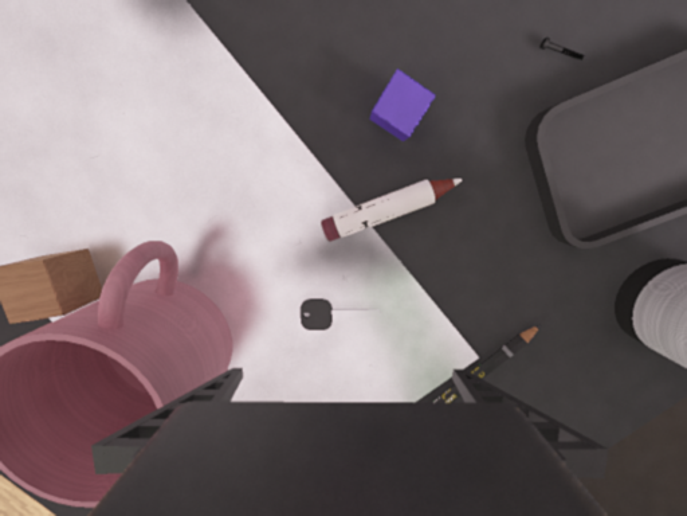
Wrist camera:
- What distance is the spot at column 156, row 378 from the camera at? I need it in inches. Format: JSON
- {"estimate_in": 5.9}
- distance from camera to the cube at column 48, row 285? I need it in inches. Format: JSON
- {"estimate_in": 7.4}
- Order the bolt at column 560, row 49 and the pencil at column 493, row 362 by distance to the camera: which is closest? Format: JSON
- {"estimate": "bolt"}
- Which is closest to the camera between the mug at column 94, row 387 and the block at column 401, row 105? Format: JSON
- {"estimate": "block"}
- Is the key at column 326, row 313 at less than 4 in from the camera? Format: JSON
- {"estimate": false}
- Is the tray at column 613, row 156 at less than 3 in from the camera? Format: JSON
- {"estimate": false}
